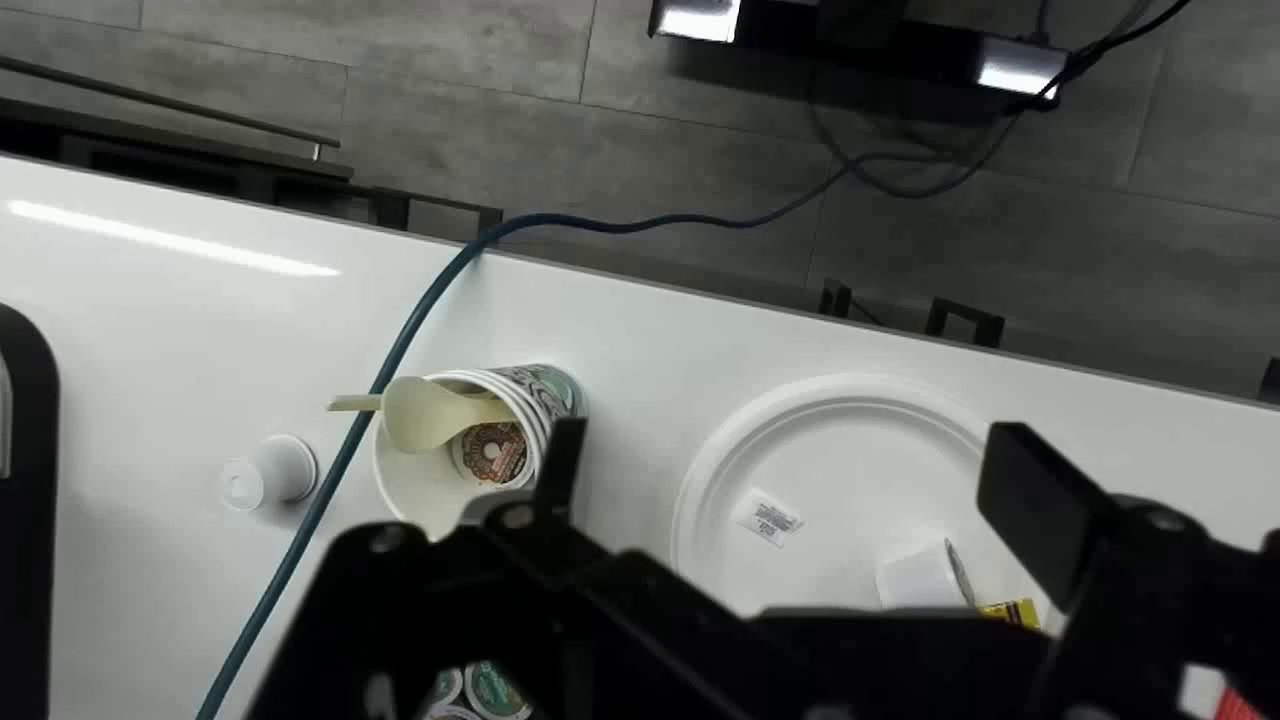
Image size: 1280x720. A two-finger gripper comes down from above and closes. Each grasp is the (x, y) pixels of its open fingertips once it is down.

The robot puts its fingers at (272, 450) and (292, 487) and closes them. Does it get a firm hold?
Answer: No

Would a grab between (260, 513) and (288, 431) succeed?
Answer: Yes

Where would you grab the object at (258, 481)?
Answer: [[256, 432], [293, 511]]

